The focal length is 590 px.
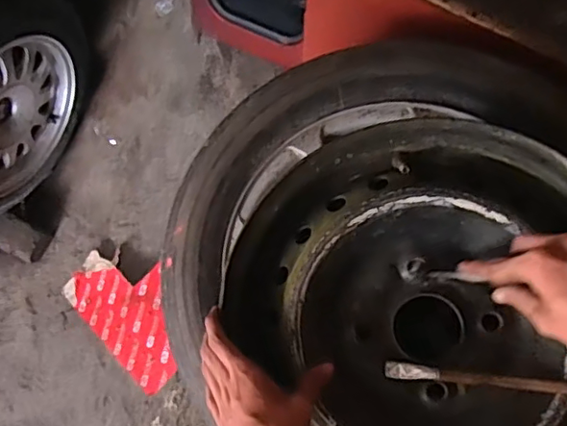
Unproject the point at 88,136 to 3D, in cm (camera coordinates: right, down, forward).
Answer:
(-51.5, -20.3, 152.6)

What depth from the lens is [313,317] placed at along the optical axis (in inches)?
22.22

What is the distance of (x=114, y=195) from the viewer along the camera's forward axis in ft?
5.01

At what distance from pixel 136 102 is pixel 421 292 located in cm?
119.8

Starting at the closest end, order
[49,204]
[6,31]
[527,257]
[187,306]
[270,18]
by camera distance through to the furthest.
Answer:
[527,257]
[187,306]
[6,31]
[270,18]
[49,204]

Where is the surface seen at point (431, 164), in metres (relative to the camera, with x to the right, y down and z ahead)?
(0.144, -0.047, 0.594)

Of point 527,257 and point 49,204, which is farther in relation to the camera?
point 49,204

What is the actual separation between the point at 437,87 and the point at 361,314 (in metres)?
0.31

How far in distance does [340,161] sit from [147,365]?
937mm

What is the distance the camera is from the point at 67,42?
1342 mm

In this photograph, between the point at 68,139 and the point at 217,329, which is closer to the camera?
the point at 217,329

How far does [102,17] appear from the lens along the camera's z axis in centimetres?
143.8

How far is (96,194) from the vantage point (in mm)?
1519

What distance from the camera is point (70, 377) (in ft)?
4.62

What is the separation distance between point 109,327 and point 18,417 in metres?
0.32

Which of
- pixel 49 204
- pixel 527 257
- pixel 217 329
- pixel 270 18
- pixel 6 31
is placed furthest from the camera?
pixel 49 204

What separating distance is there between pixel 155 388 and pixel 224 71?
32.78 inches

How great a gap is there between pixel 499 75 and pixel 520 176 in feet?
0.69

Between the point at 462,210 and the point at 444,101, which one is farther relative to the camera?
the point at 444,101

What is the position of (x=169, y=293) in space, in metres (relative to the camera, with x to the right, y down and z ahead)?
(-0.145, 0.103, 0.737)

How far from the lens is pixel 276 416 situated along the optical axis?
47.2cm

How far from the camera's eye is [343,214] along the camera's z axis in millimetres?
554

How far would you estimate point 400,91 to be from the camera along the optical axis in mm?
726
